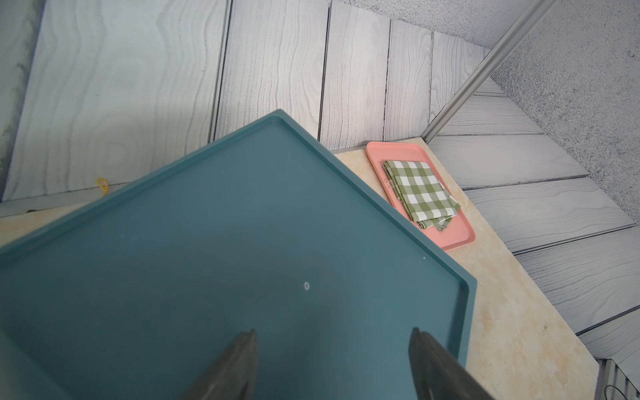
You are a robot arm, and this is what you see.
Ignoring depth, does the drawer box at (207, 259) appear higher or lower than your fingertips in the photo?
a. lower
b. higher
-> b. higher
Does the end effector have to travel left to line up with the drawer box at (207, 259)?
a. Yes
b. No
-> a. Yes
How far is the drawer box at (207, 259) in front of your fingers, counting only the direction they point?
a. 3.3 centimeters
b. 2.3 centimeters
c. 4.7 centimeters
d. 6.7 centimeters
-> a. 3.3 centimeters
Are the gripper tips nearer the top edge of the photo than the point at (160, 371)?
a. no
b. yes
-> b. yes
